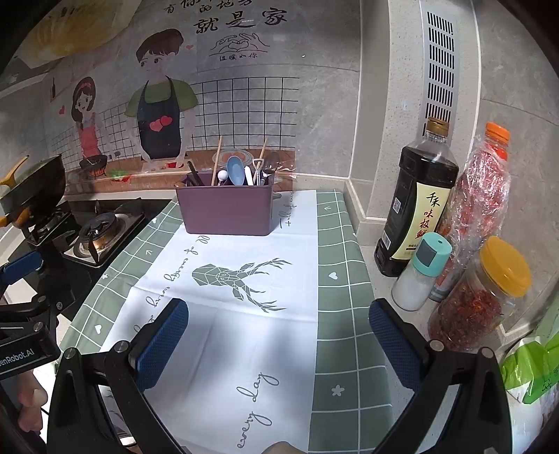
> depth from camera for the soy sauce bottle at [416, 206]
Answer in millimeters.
251 millimeters.
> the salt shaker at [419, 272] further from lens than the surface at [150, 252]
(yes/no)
No.
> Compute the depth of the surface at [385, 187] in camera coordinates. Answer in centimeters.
34.1 centimeters.
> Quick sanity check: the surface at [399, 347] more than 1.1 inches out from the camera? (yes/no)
Yes.
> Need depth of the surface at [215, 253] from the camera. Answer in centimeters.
37.8 centimeters.
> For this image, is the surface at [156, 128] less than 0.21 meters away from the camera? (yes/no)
No.
